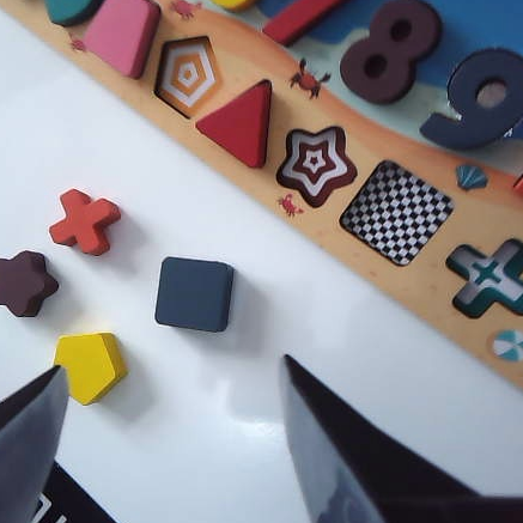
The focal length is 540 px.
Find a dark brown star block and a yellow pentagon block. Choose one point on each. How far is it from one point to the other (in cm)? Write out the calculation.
Dark brown star block: at (20, 283), depth: about 28.1 cm
Yellow pentagon block: at (91, 366), depth: about 26.7 cm
Offset in the image plane: about 5.7 cm
Depth offset = 28.1 - 26.7 = 1.4 cm
Straight-line distance = sqrt(offset in the image plane^2 + depth offset^2) = sqrt(5.7^2 + 1.4^2) = 5.9 cm
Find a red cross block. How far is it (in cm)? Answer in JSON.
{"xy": [86, 223], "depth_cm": 27.3}
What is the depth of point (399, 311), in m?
0.238
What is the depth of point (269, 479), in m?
0.262
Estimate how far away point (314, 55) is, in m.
0.232
